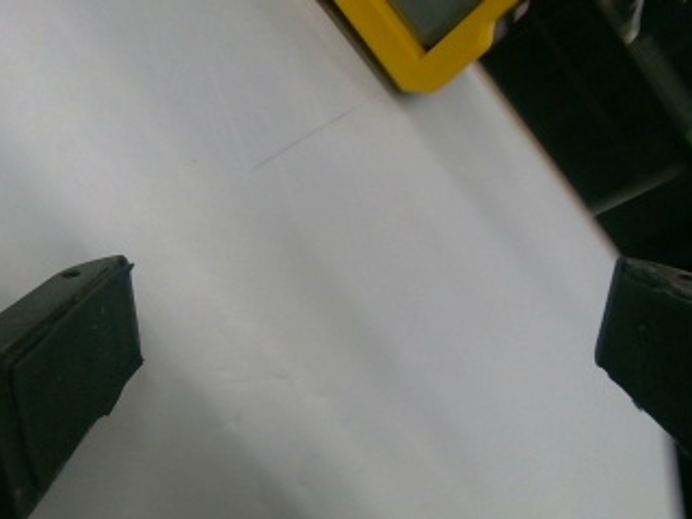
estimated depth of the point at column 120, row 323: 3.1 inches.
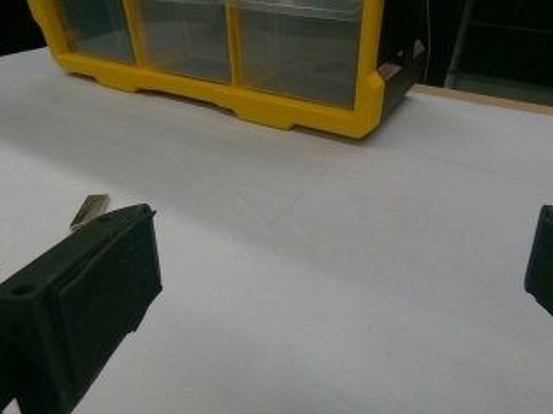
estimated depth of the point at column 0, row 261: 8.0 inches.
